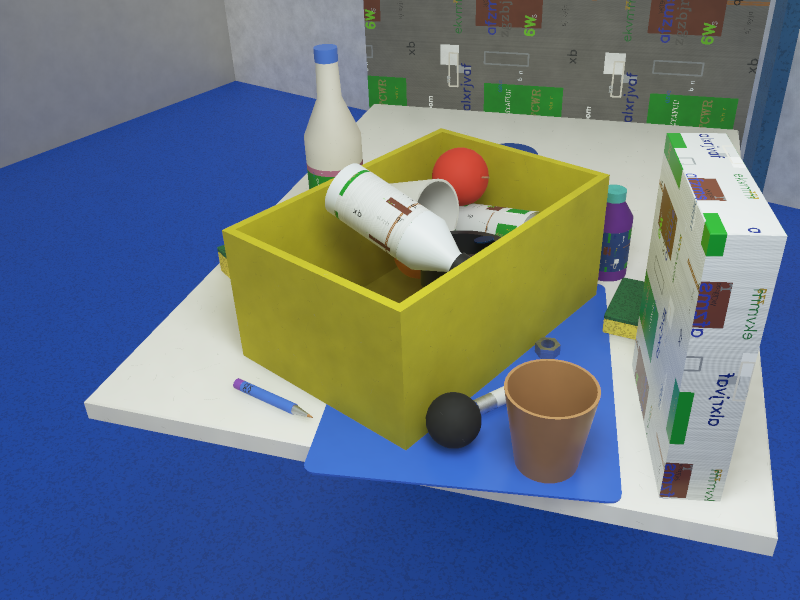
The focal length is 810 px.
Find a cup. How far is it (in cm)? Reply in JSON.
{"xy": [545, 436], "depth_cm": 74.1}
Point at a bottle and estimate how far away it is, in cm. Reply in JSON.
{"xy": [615, 235], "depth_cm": 105.8}
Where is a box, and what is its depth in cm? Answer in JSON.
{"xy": [702, 311], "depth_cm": 65.2}
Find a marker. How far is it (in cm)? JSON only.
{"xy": [269, 398], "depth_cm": 89.6}
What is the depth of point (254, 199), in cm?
337.1
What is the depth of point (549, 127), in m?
1.580
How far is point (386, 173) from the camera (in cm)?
105.0
